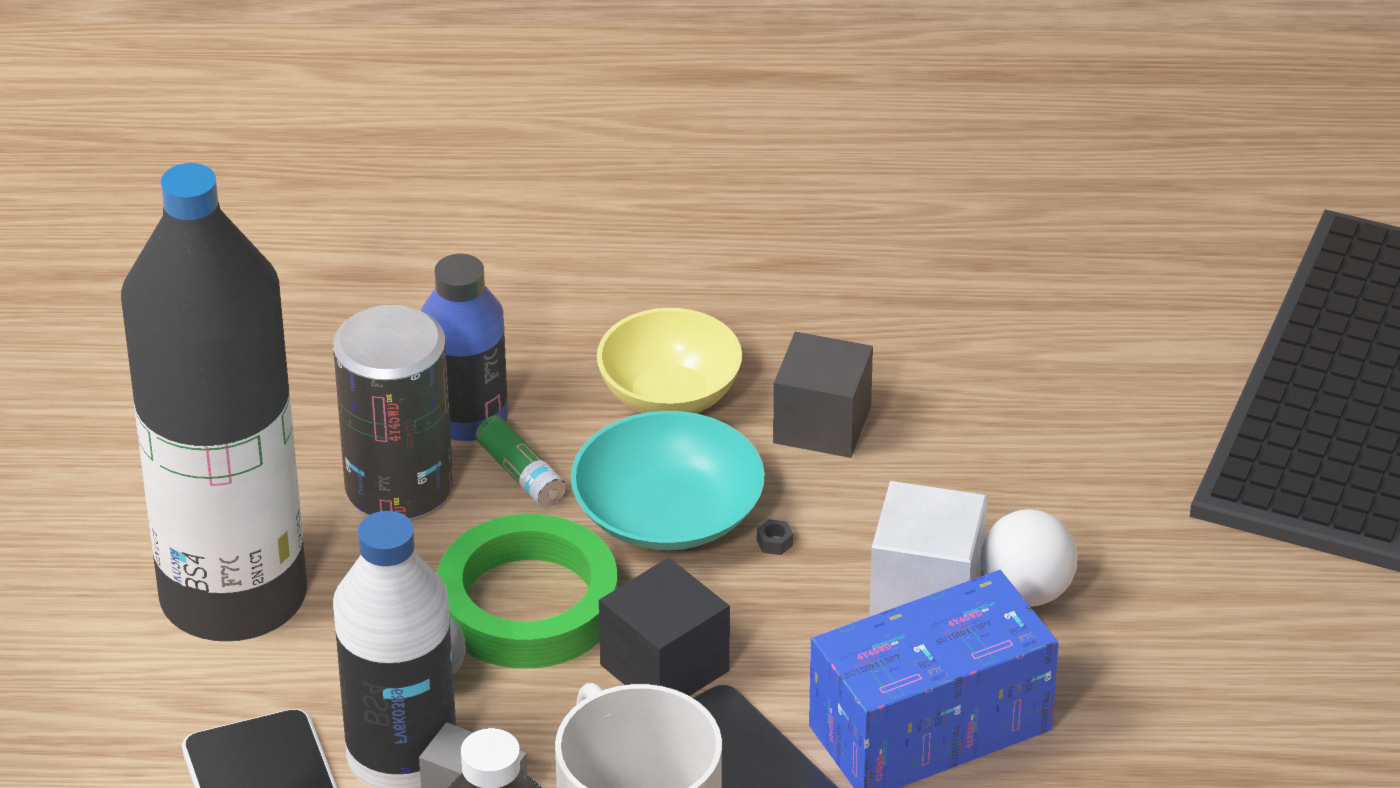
the box at (932, 683) depth from viewpoint: 2.3 m.
spatial distance the box at (932, 683) to the bowl at (667, 479): 0.3 m.
the bowl at (667, 479) depth from viewpoint: 2.5 m.
the can at (393, 411) distance to camera: 2.5 m.
the battery at (520, 461) camera range: 2.5 m.
